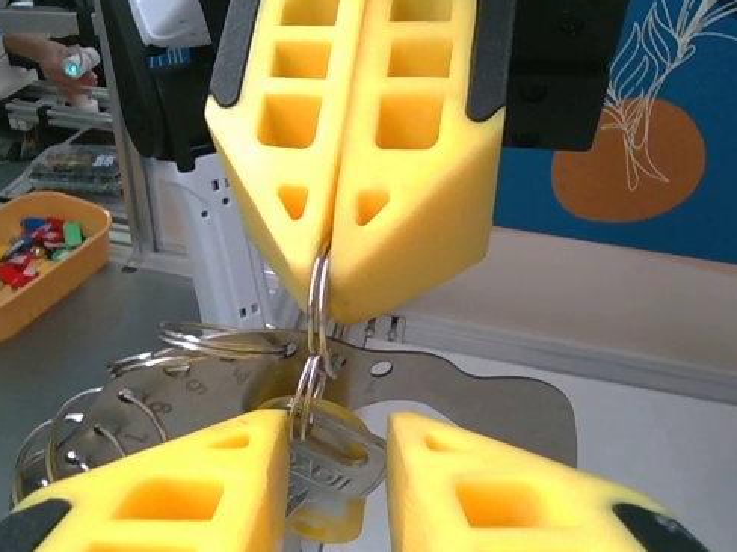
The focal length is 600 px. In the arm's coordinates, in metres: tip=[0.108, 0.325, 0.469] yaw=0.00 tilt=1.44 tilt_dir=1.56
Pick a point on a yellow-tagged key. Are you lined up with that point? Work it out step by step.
Yellow-tagged key: pixel (342, 457)
Spot straight below the gripper: (336, 457)
Error right in the image ~ 0.001 m
Error up in the image ~ 0.001 m
Image right, in the arm's axes = (cos(yaw), sin(yaw)) = (cos(0.00), sin(0.00)) = (1.000, 0.000)
Image up, in the arm's axes = (-sin(yaw), cos(yaw)) = (0.000, 1.000)
Move = error right * image right + error up * image up = 0.001 * (1.000, 0.000) + 0.001 * (0.000, 1.000) = (0.001, 0.001) m
Goal = tip + move = (0.108, 0.325) + (0.001, 0.001) = (0.109, 0.326) m
Distance to move = sqrt(0.001**2 + 0.001**2) = 0.001 m
Lined up (within 0.02 m)? 0.001 < 0.02, so yes
